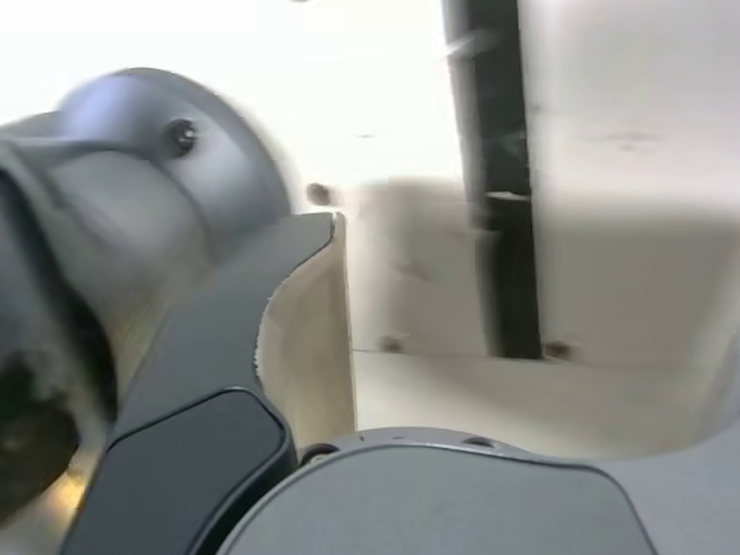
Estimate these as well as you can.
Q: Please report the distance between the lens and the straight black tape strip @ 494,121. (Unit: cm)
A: 15.8
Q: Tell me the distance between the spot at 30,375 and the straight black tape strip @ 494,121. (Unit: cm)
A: 14.3
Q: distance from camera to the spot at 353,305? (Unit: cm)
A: 21.5
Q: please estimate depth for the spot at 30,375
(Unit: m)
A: 0.126
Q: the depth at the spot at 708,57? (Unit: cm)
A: 13.5
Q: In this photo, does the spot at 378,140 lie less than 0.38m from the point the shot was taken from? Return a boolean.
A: True
